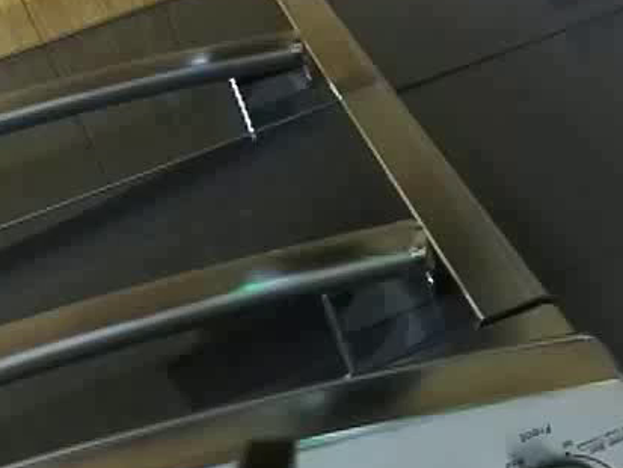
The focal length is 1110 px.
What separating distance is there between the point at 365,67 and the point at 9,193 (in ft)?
0.92

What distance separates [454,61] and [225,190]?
27.5 centimetres

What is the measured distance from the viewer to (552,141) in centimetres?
77.1

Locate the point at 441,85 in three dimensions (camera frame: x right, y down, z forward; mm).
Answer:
(104, -117, 896)

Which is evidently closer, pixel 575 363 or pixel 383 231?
pixel 575 363

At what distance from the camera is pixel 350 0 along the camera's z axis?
3.657ft

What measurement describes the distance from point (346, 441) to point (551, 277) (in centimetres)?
24.0

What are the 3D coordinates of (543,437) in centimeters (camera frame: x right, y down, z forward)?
(9.6, 8.4, 44.8)

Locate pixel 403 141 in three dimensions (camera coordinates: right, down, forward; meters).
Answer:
(0.060, -0.059, 0.720)

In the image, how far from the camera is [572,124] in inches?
30.67

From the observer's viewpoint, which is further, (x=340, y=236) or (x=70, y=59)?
(x=70, y=59)

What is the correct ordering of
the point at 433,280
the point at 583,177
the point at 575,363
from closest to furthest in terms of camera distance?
1. the point at 575,363
2. the point at 433,280
3. the point at 583,177

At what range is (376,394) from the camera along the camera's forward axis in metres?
0.46

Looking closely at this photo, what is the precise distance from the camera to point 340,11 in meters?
1.10

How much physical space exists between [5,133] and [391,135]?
322 millimetres

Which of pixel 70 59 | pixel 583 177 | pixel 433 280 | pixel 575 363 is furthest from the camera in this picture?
pixel 70 59

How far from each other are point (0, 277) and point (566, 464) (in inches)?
16.85

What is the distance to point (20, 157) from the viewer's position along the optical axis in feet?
2.95

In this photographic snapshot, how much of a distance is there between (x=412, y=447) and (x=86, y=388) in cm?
20.1

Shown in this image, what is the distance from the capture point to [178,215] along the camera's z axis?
2.426ft

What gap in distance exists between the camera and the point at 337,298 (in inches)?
22.68

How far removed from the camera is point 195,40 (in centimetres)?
97.7
